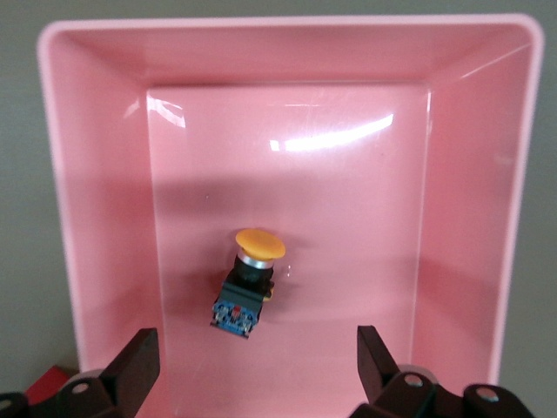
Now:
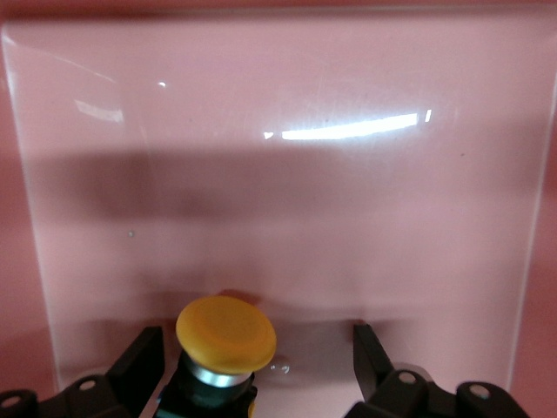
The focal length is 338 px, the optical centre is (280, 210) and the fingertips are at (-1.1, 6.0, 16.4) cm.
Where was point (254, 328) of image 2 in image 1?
[274, 241]
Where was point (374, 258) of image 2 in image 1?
[337, 210]
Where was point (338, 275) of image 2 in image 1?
[318, 220]
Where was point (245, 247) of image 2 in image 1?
[269, 205]
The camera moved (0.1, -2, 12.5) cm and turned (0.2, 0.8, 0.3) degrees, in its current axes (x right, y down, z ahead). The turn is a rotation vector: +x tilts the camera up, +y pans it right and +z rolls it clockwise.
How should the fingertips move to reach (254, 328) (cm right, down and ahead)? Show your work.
In image 1: (274, 241)
Lens distortion: small
Corrected for the turn = (274, 241) rotated by (-0.2, -0.8, -0.3) degrees = (269, 242)
Disparity in y = 242 - 328 = -86 px
Pixels from centre = 242 - 210 = 32 px
Depth = (focal length * move down - pixels from centre * move ahead) / disparity = (338 * (-2) - 32 * 12.5) / (-86) = (-676 - 400) / (-86) = -1076 / (-86) = 12.5 cm
Right of the camera = (x - centre x) * depth / focal length = (254 - 280) * 12.5 / 338 = -1.0 cm
Down from the camera = (y - centre y) * depth / focal length = (328 - 210) * 12.5 / 338 = 4.4 cm
Offset = (right, down, depth) - fingertips = (-1.0, 4.4, 12.5) - (-1.1, 6.0, 16.4) = (0.1, -1.6, -3.9) cm
Between the fingers? no
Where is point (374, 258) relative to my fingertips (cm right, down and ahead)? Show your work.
In image 1: (337, 210)
Lens distortion: small
Corrected for the turn = (337, 210) rotated by (-0.2, -0.8, -0.3) degrees = (332, 211)
Disparity in y = 211 - 258 = -47 px
Pixels from centre = 211 - 210 = 1 px
Depth = (focal length * move down - pixels from centre * move ahead) / disparity = (338 * (-2) - 1 * 12.5) / (-47) = (-676 - 12.5) / (-47) = -688.5 / (-47) = 14.6 cm
Right of the camera = (x - centre x) * depth / focal length = (374 - 280) * 14.6 / 338 = 4.1 cm
Down from the camera = (y - centre y) * depth / focal length = (258 - 210) * 14.6 / 338 = 2.1 cm
Offset = (right, down, depth) - fingertips = (4.1, 2.1, 14.6) - (-1.1, 6.0, 16.4) = (5.2, -3.9, -1.8) cm
Between the fingers? no
